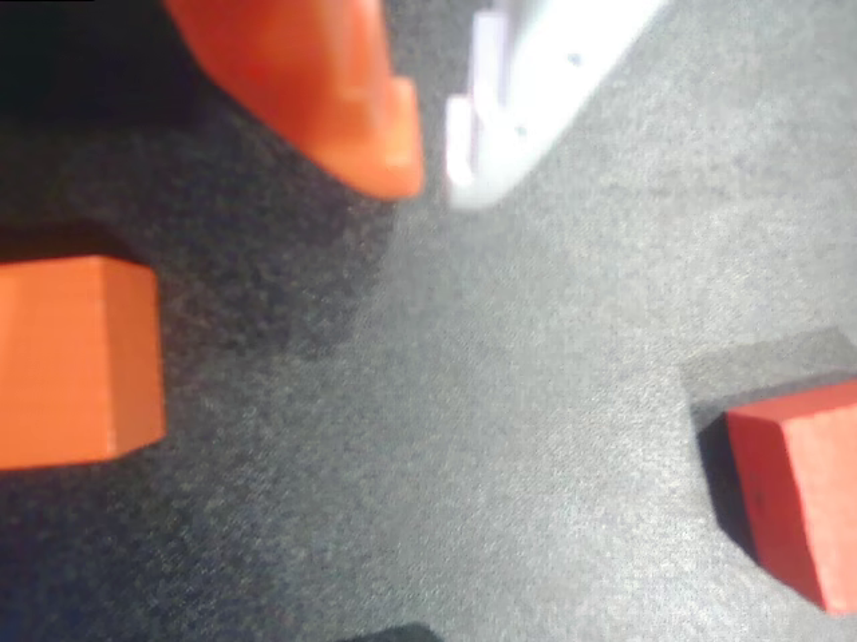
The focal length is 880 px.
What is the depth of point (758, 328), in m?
0.156
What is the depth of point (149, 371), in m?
0.147
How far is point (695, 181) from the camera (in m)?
0.157
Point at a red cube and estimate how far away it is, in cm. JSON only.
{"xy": [804, 482], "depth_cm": 12.6}
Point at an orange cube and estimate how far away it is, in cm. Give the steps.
Position in the image: (74, 361)
Opposite edges: (72, 256), (84, 463)
Span in pixels = sqrt((84 - 72)^2 + (463 - 256)^2) = 207 px
Real span: about 3.0 cm
Depth = focal length * real span / span in pixels = 880 * 3.0 / 207 = 12.8 cm
